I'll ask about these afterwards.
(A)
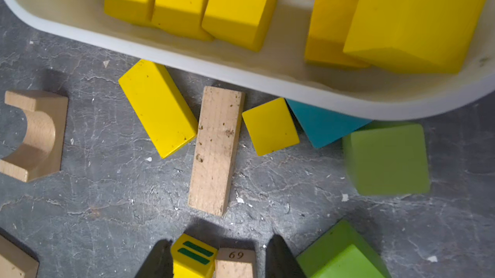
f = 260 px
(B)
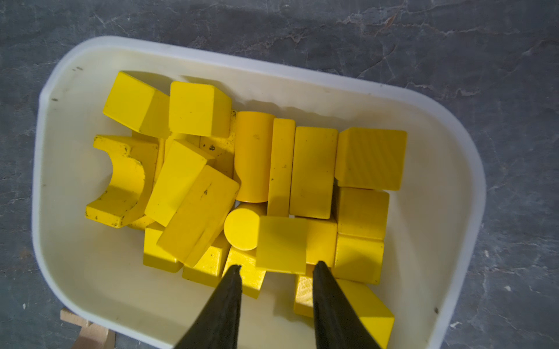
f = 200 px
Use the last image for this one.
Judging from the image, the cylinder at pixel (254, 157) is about 60mm long.
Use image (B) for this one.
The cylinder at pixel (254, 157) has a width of 27mm.
